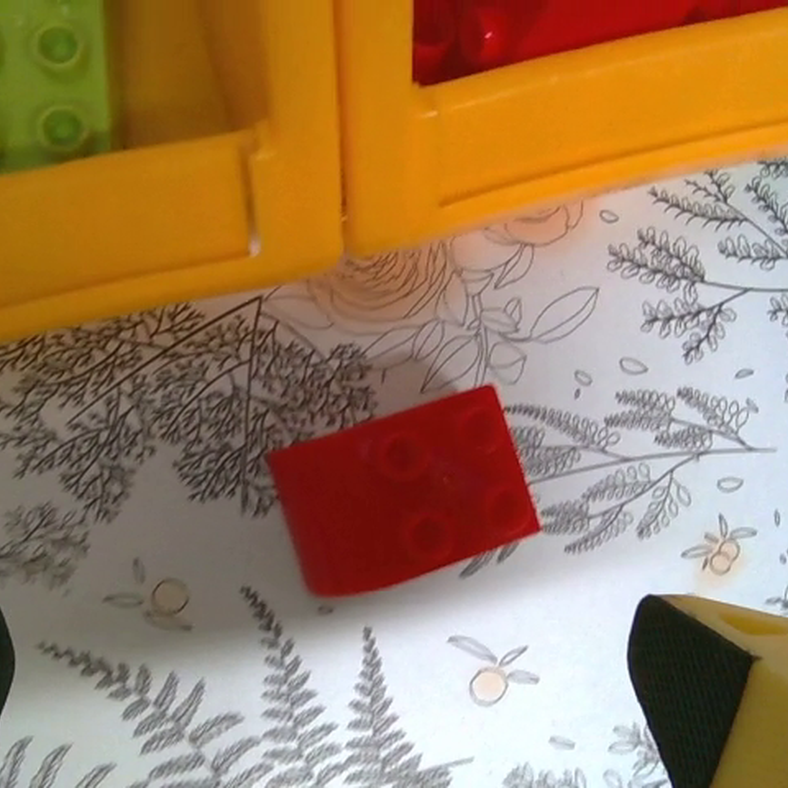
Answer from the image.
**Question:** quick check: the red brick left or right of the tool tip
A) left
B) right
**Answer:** B) right

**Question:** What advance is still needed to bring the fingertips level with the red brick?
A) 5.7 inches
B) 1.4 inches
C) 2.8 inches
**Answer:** B) 1.4 inches

